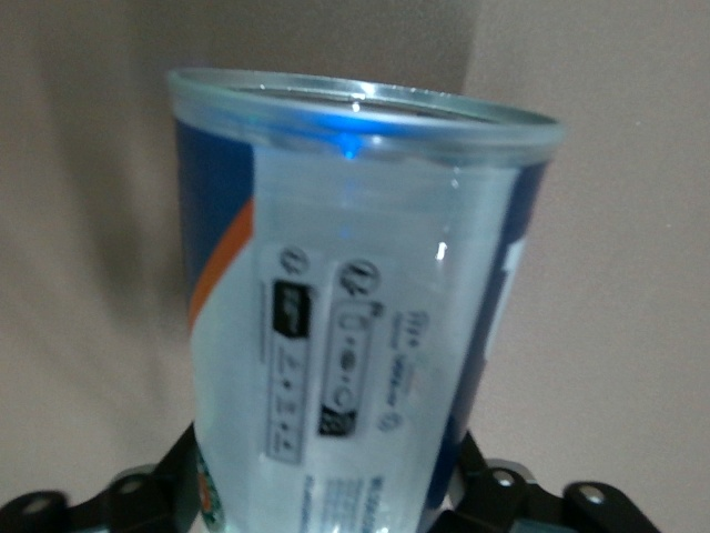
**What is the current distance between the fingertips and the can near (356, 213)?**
4.4 inches

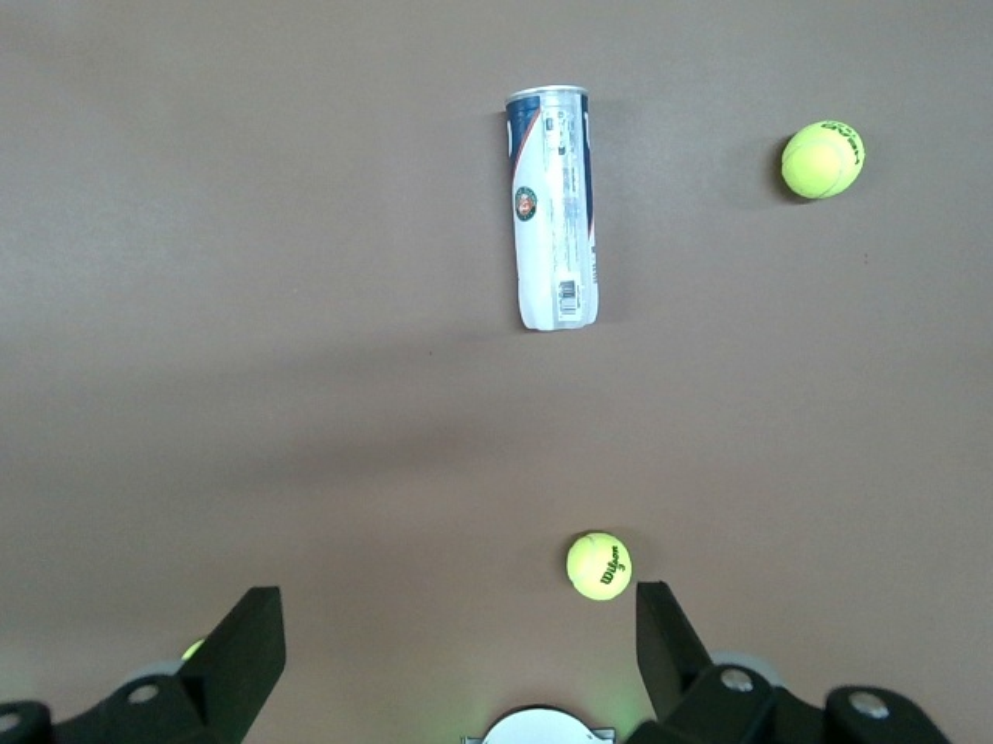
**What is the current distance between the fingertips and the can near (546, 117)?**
17.6 inches

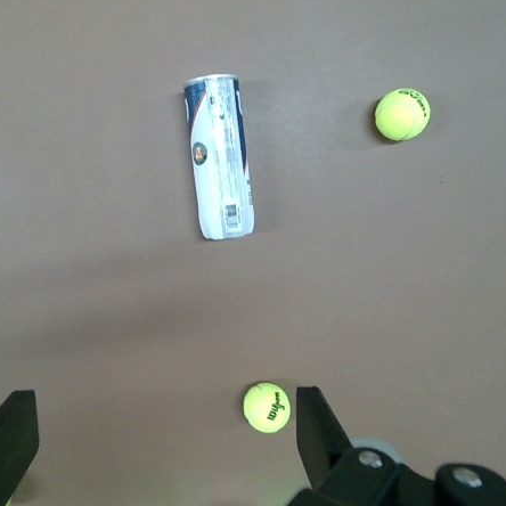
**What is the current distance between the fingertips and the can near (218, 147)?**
17.3 inches

